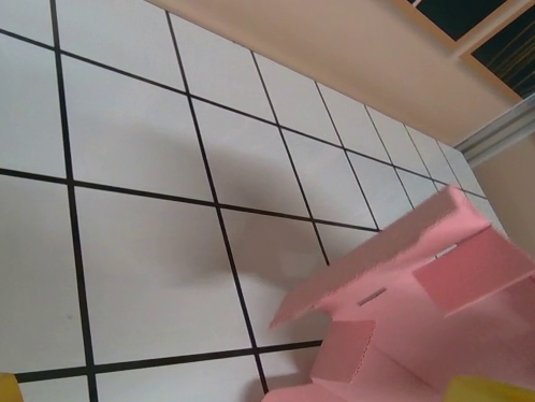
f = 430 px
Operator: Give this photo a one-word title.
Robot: Tiles
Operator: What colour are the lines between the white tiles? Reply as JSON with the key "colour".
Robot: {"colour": "black"}
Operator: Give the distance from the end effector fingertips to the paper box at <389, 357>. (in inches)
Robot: 7.5 inches.
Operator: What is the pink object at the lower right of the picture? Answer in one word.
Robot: Box
